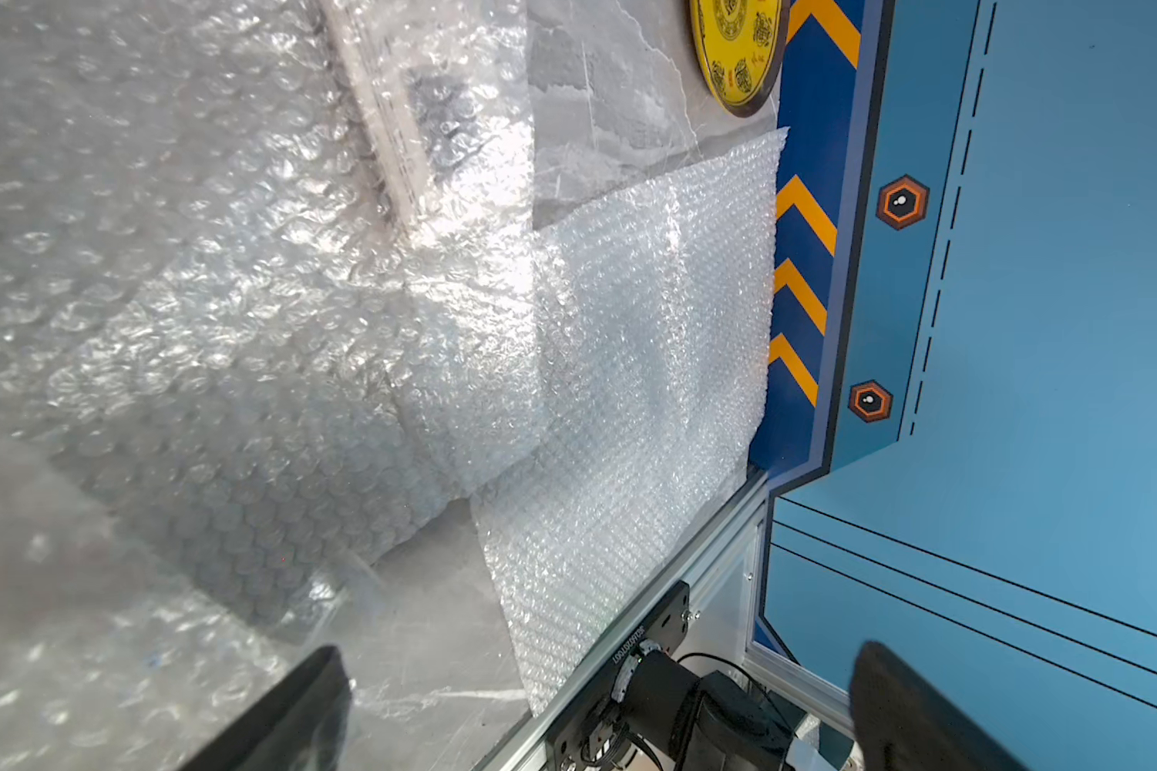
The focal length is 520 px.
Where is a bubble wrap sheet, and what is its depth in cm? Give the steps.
Position in the image: (657, 263)
Edges: (561, 684), (689, 166)
Apparent size = √((689 - 561)² + (684 - 166)²) = 534 px
True size ≈ 36.2 cm
Depth = focal length · true size / apparent size = 520 · 36.2 / 534 = 35.3 cm
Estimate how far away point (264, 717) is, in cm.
7.4
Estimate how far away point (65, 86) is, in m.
0.137
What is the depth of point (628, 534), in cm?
41.3
